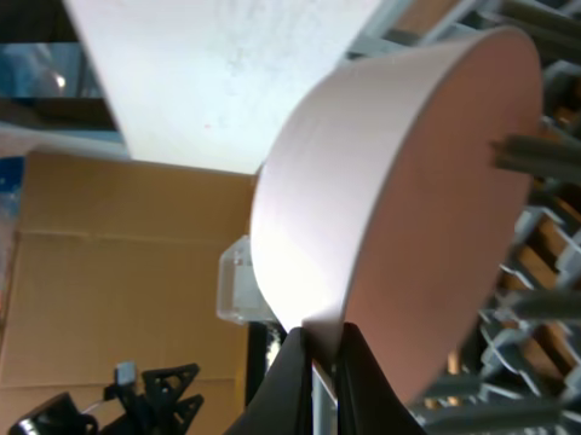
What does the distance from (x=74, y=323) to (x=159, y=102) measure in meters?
0.652

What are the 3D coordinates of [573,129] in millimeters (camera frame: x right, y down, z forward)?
(141, -44, 185)

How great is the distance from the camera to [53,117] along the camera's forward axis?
1.049m

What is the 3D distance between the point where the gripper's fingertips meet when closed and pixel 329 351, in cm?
1.5

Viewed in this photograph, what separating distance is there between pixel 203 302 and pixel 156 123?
1.726ft

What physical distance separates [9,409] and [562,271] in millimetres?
1223

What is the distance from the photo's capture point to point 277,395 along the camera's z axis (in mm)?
63

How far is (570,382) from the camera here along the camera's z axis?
0.541ft

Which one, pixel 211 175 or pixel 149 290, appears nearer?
pixel 149 290

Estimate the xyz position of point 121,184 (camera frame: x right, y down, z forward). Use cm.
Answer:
(-47.0, -9.4, 113.3)

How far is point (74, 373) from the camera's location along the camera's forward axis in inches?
40.74

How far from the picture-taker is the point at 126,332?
1079 millimetres

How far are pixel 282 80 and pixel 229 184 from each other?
0.629m

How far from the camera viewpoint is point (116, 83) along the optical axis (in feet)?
2.308

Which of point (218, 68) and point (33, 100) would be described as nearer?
point (218, 68)

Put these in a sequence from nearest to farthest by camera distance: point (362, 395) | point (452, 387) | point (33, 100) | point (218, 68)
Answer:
1. point (362, 395)
2. point (452, 387)
3. point (218, 68)
4. point (33, 100)

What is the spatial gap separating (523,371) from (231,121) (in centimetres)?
71.9

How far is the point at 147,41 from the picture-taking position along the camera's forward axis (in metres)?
0.563

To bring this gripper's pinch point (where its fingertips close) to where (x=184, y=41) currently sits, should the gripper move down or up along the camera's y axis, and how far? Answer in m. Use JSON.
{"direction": "up", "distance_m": 0.279}

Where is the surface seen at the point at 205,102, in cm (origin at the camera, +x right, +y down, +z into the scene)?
(-15.6, -21.4, 73.5)

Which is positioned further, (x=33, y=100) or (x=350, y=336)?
(x=33, y=100)

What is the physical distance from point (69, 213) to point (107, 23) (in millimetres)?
701

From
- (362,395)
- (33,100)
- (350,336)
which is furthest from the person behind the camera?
(33,100)

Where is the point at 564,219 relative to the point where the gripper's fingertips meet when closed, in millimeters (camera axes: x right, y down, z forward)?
(133, -33, 94)

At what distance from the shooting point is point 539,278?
0.202 m

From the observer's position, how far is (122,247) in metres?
1.109

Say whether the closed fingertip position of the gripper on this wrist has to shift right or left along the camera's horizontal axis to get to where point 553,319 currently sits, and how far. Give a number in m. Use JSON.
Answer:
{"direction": "right", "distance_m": 0.082}
